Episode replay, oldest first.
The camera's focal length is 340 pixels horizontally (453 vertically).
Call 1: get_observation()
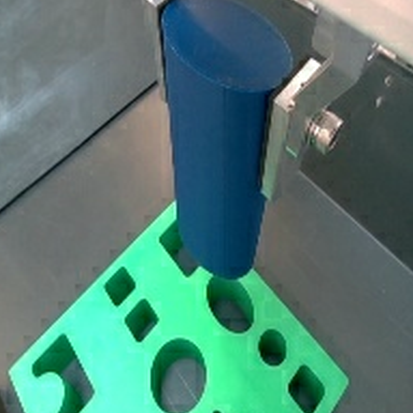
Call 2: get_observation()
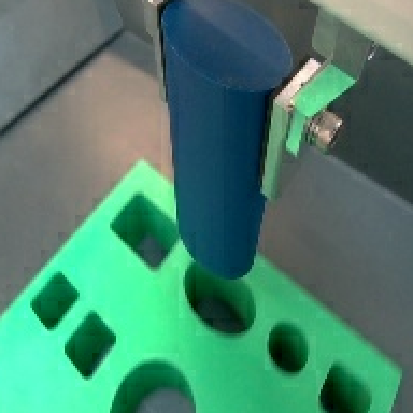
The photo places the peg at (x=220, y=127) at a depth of five inches.
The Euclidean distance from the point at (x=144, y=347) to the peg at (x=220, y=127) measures six inches.
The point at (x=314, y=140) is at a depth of four inches.
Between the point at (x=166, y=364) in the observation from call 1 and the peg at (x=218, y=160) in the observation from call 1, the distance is eleven inches.
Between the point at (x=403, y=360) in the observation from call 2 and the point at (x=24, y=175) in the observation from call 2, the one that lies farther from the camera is the point at (x=24, y=175) in the observation from call 2.
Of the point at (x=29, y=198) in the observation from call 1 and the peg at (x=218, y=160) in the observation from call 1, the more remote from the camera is the point at (x=29, y=198) in the observation from call 1.
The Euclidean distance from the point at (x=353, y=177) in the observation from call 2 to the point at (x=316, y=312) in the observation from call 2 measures six inches.
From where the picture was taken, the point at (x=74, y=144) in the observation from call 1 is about twenty inches away.
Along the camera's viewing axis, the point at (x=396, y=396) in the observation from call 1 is thirteen inches out.
